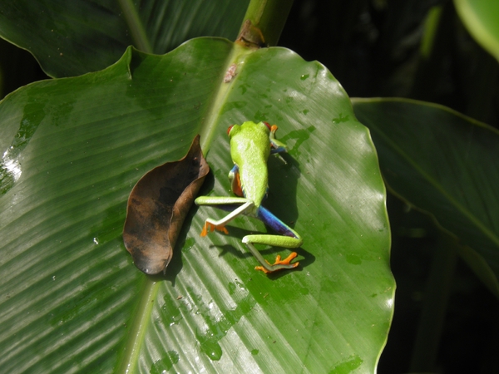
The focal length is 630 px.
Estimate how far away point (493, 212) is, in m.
0.408
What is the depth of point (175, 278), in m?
0.330
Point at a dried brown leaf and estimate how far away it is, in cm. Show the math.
Pixel: (161, 209)
Edge pixels: (136, 265), (198, 135)
Size in pixels = √((198 - 136)² + (265 - 135)²) = 144 px
Real size ≈ 7.6 cm
Depth = focal length · real size / size in pixels = 630 · 7.6 / 144 = 33.2 cm
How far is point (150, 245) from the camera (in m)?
0.328
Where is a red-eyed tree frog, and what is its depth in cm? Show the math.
Pixel: (252, 191)
Edge pixels: (244, 123), (265, 271)
Size in pixels = √((265 - 244)² + (271 - 123)²) = 149 px
Real size ≈ 8.1 cm
Depth = focal length · real size / size in pixels = 630 · 8.1 / 149 = 34.2 cm
